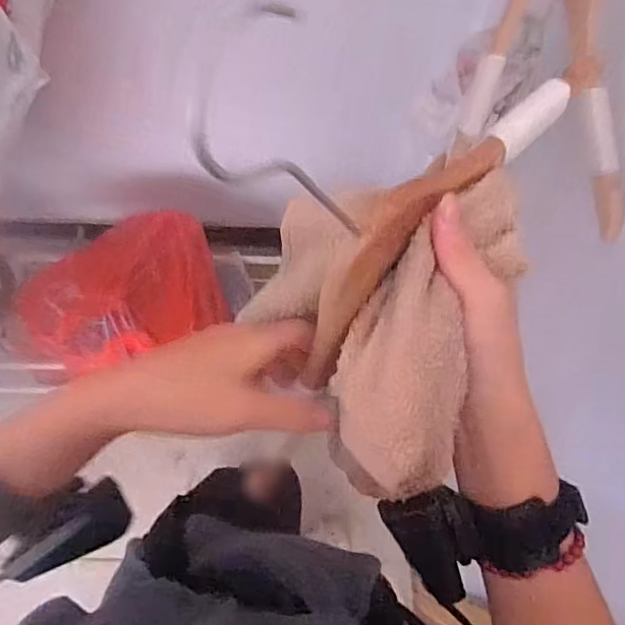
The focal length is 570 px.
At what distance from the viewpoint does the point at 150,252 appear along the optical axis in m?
1.134

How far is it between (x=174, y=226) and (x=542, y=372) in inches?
32.65

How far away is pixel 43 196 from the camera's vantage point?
1.247m

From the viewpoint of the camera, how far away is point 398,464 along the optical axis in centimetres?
28.1

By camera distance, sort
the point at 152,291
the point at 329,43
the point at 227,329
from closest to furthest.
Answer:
the point at 227,329, the point at 329,43, the point at 152,291

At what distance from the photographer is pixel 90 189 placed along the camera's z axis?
1.299 meters

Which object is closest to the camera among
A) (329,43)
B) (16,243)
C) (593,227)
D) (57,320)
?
(593,227)

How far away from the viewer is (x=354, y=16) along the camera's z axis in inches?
34.76

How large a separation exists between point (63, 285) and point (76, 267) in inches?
1.65

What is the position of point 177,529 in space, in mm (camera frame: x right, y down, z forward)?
(-105, 170, 448)

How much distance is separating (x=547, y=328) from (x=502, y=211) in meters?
0.304

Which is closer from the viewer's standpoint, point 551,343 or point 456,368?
point 456,368

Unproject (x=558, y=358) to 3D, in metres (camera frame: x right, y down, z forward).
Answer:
(0.237, 0.045, 0.554)

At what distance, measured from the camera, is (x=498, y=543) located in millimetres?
319

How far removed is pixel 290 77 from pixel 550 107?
2.287 feet

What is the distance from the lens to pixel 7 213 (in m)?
1.200

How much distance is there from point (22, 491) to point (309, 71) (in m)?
0.819

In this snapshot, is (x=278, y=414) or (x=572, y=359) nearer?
(x=278, y=414)

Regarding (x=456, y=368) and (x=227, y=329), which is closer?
(x=456, y=368)

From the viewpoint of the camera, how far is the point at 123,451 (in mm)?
1268

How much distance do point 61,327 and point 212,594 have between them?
2.555ft

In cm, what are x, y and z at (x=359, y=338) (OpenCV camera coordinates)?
(2.5, 1.4, 30.8)

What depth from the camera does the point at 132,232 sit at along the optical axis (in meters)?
1.123
